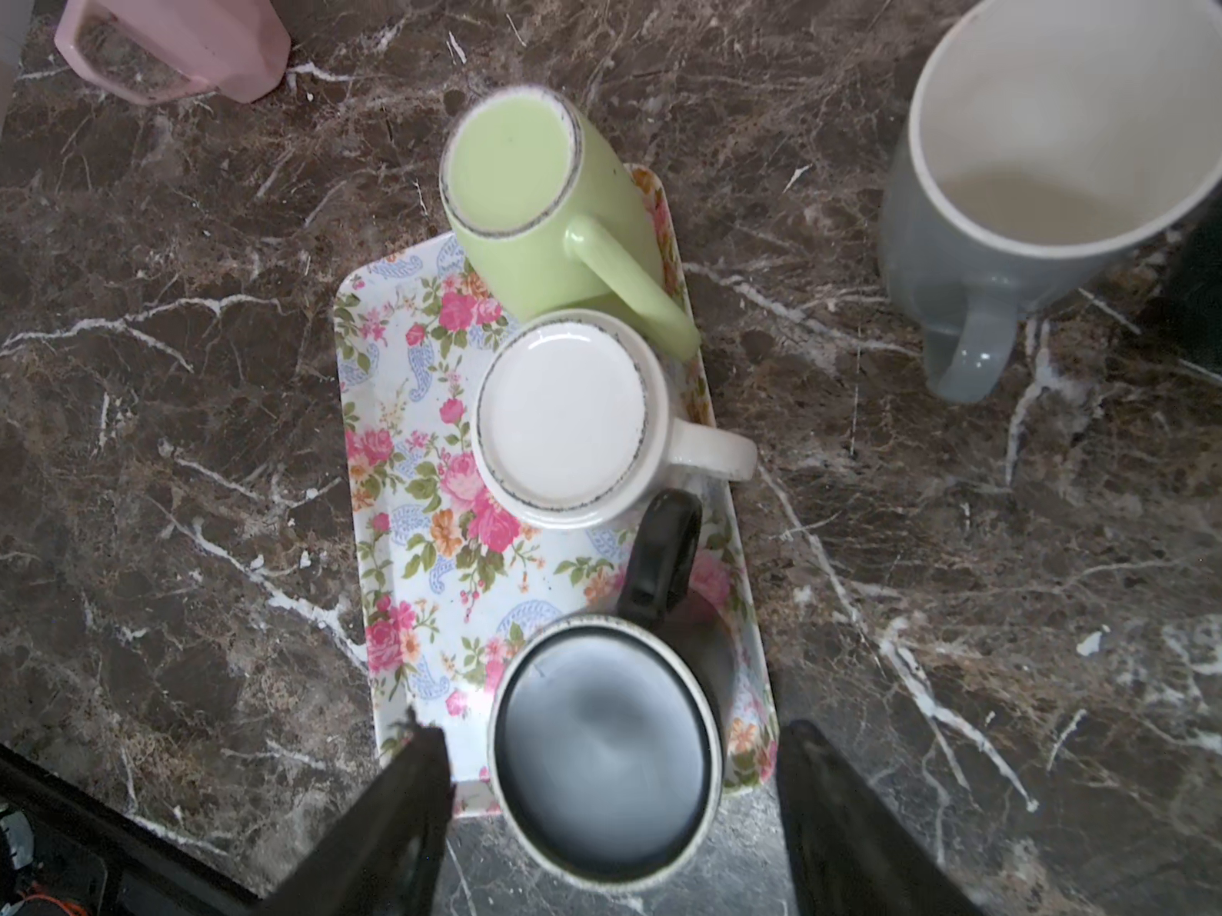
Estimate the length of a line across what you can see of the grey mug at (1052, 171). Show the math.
Real size ≈ 7.9 cm
Endpoints: (938, 44), (1126, 254)
Size in the image = √((1126 − 938)² + (254 − 44)²) = 282 px
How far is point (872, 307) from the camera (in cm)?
24.9
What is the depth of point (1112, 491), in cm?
21.6
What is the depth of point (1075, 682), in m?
0.213
